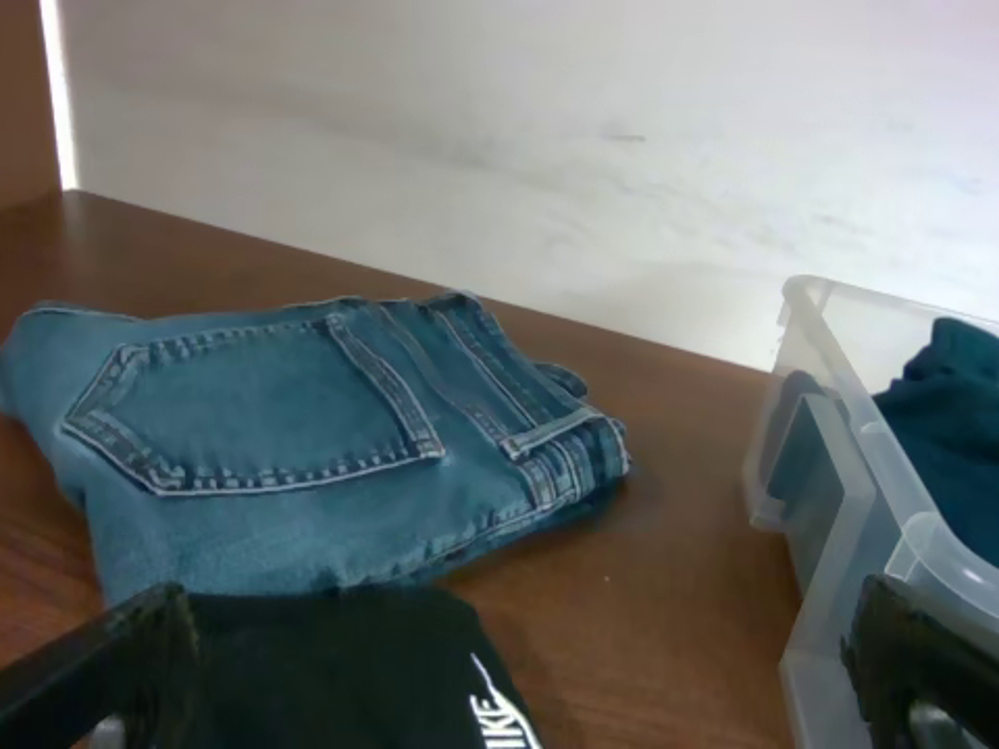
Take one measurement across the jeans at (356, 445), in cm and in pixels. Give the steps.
True size ≈ 26.3 cm
Edges: (44, 454), (620, 439)
Size in the image = √((620 - 44)² + (454 - 439)²) = 576 px
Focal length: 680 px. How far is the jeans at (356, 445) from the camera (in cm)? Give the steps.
Distance from the camera = focal length × true size / size in the image = 680 × 26.3 / 576 = 31.0 cm
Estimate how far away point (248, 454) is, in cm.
29.6
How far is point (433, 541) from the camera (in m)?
0.298
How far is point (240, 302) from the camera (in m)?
0.538
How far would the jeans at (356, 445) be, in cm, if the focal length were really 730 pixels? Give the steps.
Distance from the camera = focal length × true size / size in the image = 730 × 26.3 / 576 = 33.3 cm
